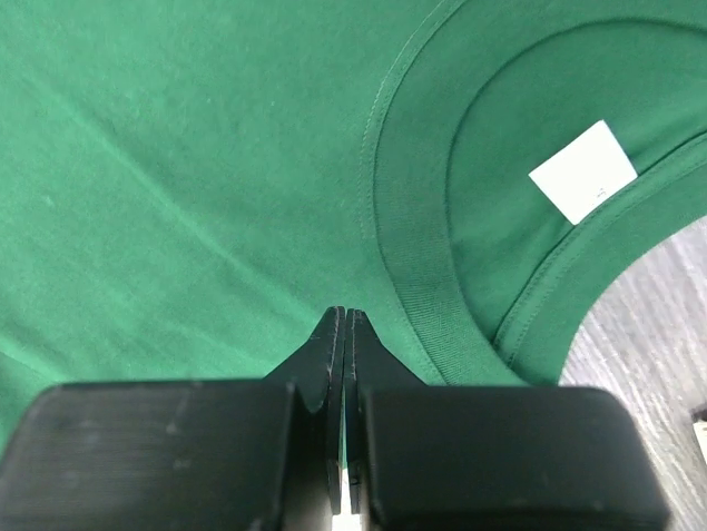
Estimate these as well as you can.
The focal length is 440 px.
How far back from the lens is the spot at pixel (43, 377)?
approx. 7.4 inches
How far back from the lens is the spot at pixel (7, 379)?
approx. 7.4 inches
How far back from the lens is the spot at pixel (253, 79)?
approx. 5.5 inches
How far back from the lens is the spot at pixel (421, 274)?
approx. 6.6 inches
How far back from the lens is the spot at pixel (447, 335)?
approx. 7.0 inches
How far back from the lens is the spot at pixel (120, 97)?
approx. 5.5 inches
